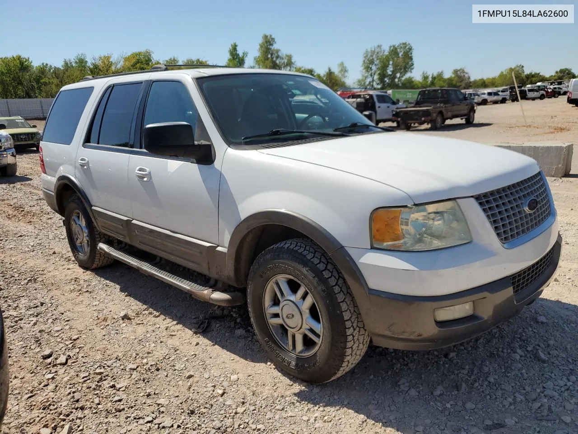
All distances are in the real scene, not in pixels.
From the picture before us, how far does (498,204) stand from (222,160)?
1755 mm

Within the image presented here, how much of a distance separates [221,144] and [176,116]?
2.22ft

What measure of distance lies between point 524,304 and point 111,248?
145 inches

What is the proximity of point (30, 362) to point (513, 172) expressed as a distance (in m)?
3.59

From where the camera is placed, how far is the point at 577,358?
10.1 ft

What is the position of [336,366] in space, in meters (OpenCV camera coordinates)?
(0.28, 0.87, 2.70)

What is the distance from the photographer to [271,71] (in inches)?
164

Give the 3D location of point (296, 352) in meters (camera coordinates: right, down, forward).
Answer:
(0.05, 0.87, 2.96)

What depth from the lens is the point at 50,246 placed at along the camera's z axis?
20.6 feet

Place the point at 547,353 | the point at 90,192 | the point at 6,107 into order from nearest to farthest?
the point at 547,353, the point at 90,192, the point at 6,107

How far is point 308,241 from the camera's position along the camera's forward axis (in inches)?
110

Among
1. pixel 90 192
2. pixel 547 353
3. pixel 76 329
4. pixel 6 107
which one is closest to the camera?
pixel 547 353

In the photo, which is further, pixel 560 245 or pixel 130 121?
pixel 130 121

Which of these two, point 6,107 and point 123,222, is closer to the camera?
point 123,222

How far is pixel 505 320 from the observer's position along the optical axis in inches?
104

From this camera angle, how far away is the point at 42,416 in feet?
9.22

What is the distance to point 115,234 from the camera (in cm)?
441

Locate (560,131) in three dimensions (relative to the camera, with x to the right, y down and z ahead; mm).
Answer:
(11037, -3465, 18750)

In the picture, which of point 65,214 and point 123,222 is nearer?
point 123,222

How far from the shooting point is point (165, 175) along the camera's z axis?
3576 millimetres

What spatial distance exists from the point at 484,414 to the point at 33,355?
10.4 feet

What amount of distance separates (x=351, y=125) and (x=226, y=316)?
1.94 meters

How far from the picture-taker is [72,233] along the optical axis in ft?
17.7
